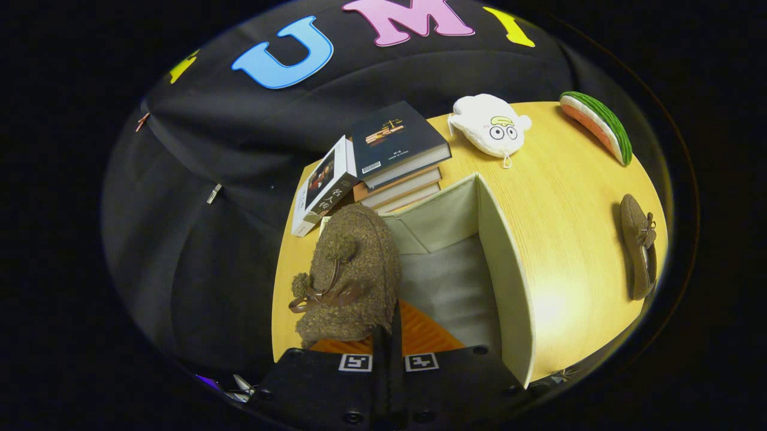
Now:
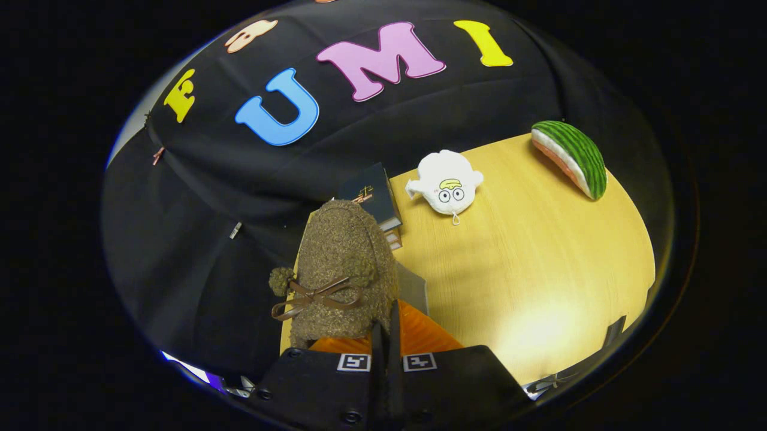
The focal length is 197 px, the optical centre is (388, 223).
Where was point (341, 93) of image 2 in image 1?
[362, 38]
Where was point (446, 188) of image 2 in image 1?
[499, 124]
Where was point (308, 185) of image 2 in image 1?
[306, 132]
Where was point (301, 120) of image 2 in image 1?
[310, 61]
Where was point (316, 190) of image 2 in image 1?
[316, 137]
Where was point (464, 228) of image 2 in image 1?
[516, 172]
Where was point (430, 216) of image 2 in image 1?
[473, 159]
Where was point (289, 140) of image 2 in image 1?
[291, 82]
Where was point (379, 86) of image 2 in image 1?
[405, 35]
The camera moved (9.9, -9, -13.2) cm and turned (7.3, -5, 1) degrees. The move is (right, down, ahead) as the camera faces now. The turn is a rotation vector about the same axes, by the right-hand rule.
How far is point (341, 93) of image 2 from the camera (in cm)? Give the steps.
In image 1: (362, 38)
Lens distortion: too large to triangulate
Estimated depth ~ 50.3 cm
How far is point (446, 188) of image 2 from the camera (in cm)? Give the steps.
In image 1: (499, 124)
Lens distortion: too large to triangulate
Estimated depth ~ 43.1 cm
